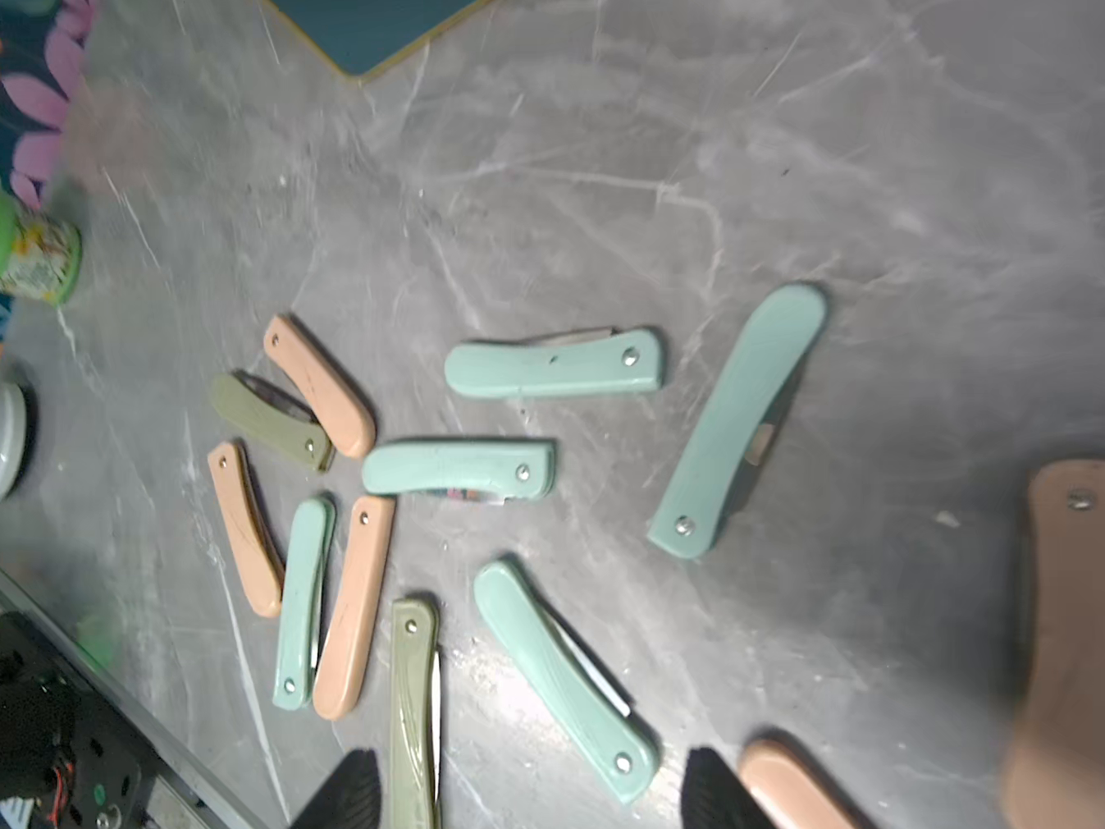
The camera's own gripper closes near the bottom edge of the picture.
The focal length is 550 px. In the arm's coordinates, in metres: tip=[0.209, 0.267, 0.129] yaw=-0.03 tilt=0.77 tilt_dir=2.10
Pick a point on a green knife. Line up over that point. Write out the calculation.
Green knife: at (584, 701)
Where the gripper would land: (669, 669)
Gap right in the picture: about -0.030 m
Gap up in the picture: about -0.012 m
Picture right, in the arm's axes = (cos(yaw), sin(yaw)) = (cos(-0.03), sin(-0.03)) = (1.000, -0.030)
Picture up, in the arm's axes = (-sin(yaw), cos(yaw)) = (0.030, 1.000)
Move = gap right * picture right + gap up * picture up = -0.030 * (1.000, -0.030) + (-0.012) * (0.030, 1.000) = (-0.030, -0.011) m
Target = tip + move = (0.209, 0.267) + (-0.030, -0.011) = (0.179, 0.256) m
Length of the move = sqrt((-0.030)^2 + (-0.011)^2) = 0.032 m
Lined up before moving (within 0.02 m)? 0.032 >= 0.02, so no
